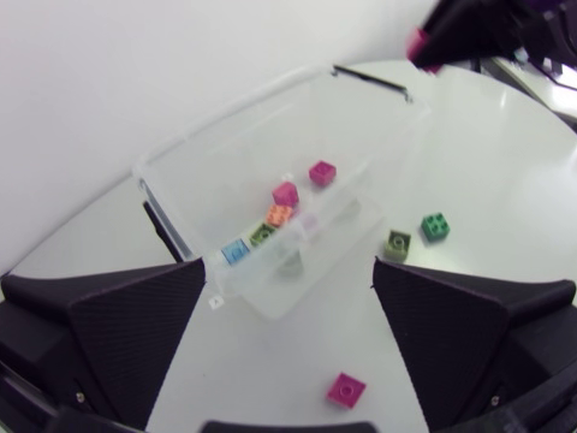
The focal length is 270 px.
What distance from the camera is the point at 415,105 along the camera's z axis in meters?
0.264

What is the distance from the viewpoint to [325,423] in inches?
8.93

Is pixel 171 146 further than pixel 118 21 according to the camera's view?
No

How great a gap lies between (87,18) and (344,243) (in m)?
0.576

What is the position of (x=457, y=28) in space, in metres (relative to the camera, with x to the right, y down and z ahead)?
(0.104, -0.112, 0.112)

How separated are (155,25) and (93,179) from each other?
34.4 cm

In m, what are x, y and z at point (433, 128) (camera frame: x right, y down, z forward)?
(0.308, -0.182, 0.497)

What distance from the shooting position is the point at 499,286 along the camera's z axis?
0.167 ft

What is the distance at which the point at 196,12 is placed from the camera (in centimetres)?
40.8

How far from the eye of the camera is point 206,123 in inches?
11.03

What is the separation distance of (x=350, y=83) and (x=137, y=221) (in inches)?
16.39

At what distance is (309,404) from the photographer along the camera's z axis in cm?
24.3

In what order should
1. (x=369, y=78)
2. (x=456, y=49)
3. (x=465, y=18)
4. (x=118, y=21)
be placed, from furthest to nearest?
1. (x=118, y=21)
2. (x=369, y=78)
3. (x=456, y=49)
4. (x=465, y=18)

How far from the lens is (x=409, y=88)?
2.021ft

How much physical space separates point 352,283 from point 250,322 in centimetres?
13.5

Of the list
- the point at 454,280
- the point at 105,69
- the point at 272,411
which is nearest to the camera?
the point at 454,280

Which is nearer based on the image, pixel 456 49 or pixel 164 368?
pixel 164 368

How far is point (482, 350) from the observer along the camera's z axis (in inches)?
1.71

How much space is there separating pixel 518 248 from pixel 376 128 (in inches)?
11.49

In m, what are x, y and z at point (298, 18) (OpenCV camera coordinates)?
(0.026, -0.498, 0.557)

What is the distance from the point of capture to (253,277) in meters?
0.166

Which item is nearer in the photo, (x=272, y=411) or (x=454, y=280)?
(x=454, y=280)

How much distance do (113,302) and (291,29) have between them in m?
0.712
